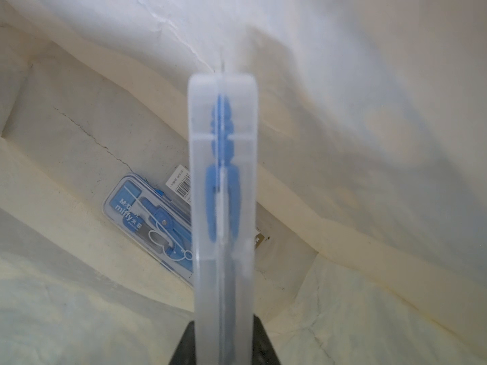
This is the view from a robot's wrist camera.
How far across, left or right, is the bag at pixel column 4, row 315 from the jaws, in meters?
About 0.09 meters to the left, I think.
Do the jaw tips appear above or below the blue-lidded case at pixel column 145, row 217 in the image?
In the image, the jaw tips are below the blue-lidded case at pixel column 145, row 217.
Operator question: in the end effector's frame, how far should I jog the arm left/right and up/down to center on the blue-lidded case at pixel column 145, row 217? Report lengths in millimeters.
It's 79 millimeters to the left and 28 millimeters down in the gripper's frame.
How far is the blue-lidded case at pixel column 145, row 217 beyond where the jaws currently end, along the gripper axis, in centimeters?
Roughly 13 centimeters.
